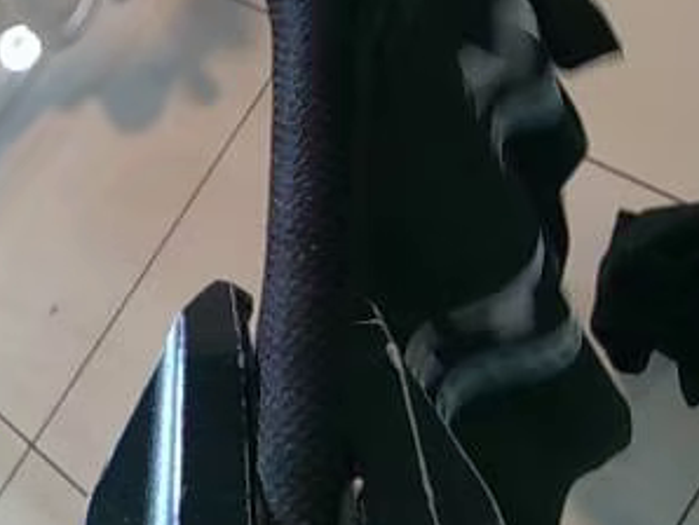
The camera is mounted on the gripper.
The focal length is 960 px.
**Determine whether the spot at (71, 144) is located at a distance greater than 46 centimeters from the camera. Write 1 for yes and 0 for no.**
1

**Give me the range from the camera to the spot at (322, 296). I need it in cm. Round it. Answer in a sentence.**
The spot at (322, 296) lies at roughly 8 centimeters from the camera.

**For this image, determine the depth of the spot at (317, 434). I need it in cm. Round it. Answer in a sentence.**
Along the camera's viewing axis, the spot at (317, 434) is 8 centimeters out.

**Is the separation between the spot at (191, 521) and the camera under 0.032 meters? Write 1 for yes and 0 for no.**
0

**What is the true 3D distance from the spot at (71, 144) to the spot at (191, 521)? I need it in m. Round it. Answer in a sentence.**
From the spot at (71, 144) to the spot at (191, 521) it is 1.09 meters.

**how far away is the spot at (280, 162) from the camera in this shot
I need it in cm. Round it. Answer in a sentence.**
Looking through the camera, the spot at (280, 162) is about 9 centimeters away.

